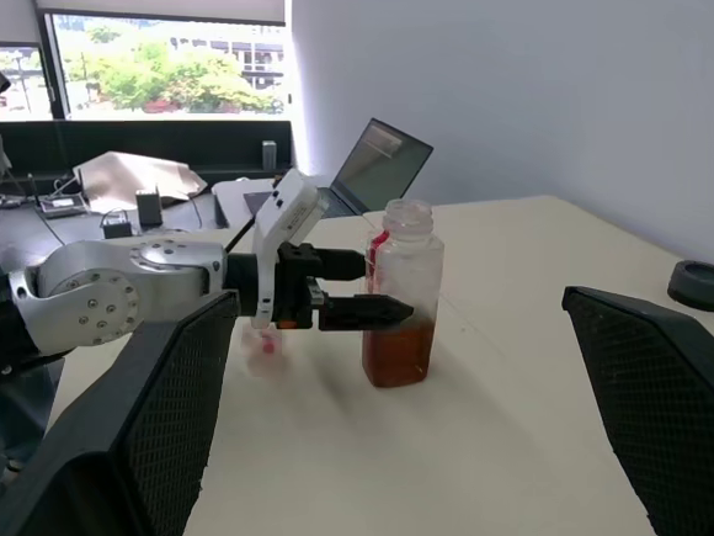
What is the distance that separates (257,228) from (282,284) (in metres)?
0.044

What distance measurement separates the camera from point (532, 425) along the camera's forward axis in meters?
0.374

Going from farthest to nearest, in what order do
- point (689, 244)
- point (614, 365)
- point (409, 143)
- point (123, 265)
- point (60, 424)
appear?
point (409, 143) → point (689, 244) → point (123, 265) → point (614, 365) → point (60, 424)

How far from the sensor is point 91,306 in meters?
0.296

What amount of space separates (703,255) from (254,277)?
0.594m

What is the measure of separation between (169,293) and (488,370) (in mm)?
272

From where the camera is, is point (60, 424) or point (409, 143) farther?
point (409, 143)

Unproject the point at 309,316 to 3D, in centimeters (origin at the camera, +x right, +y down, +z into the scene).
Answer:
(-3.6, 3.6, 36.8)

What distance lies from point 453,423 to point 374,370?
74 mm

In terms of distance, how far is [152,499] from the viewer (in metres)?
0.063

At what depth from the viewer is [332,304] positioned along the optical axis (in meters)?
0.355

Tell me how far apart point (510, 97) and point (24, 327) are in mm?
840

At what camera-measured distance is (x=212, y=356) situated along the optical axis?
86 mm

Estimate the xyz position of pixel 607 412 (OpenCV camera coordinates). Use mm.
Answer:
(45, 26, 88)

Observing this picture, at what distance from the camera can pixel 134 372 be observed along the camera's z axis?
0.219ft

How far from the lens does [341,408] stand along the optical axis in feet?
1.256

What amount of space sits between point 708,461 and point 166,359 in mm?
74

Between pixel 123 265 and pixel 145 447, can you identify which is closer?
pixel 145 447

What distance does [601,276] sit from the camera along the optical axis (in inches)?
23.18

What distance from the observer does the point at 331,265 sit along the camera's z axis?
400 millimetres

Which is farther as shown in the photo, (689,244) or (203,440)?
(689,244)

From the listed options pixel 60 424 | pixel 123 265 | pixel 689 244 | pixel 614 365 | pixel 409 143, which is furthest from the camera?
pixel 409 143

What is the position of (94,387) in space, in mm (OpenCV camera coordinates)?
(-36, 16, 66)
